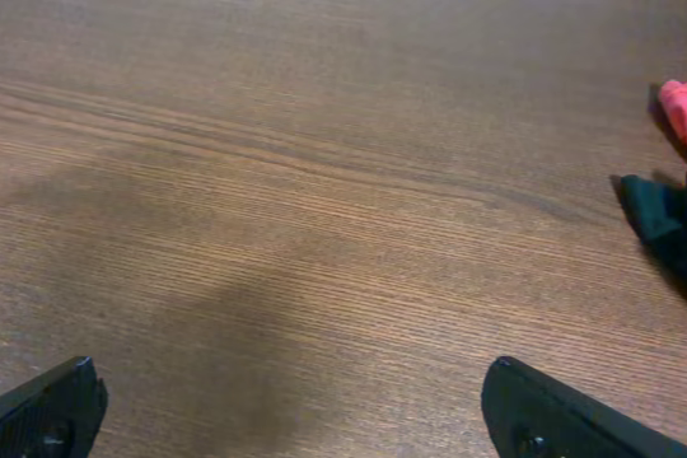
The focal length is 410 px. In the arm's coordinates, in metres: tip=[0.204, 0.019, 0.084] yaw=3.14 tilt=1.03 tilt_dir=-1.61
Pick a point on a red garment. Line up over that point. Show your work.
Red garment: pixel (681, 94)
Going straight down, the gripper lands at: (277, 438)
Gap right in the picture ≈ 0.295 m
Gap up in the picture ≈ 0.230 m
Picture right, in the arm's axes = (cos(yaw), sin(yaw)) = (cos(3.14), sin(3.14)) = (-1.000, 0.002)
Picture up, in the arm's axes = (-sin(yaw), cos(yaw)) = (-0.002, -1.000)
Move = gap right × picture right + gap up × picture up = 0.295 × (-1.000, 0.002) + 0.230 × (-0.002, -1.000) = (-0.295, -0.229) m
Goal = tip + move = (0.204, 0.019) + (-0.295, -0.229) = (-0.091, -0.210) m
Distance to move = √((-0.295)² + (-0.229)²) = 0.373 m
Lined up before moving (within 0.02 m)? 0.373 ≥ 0.02, so no
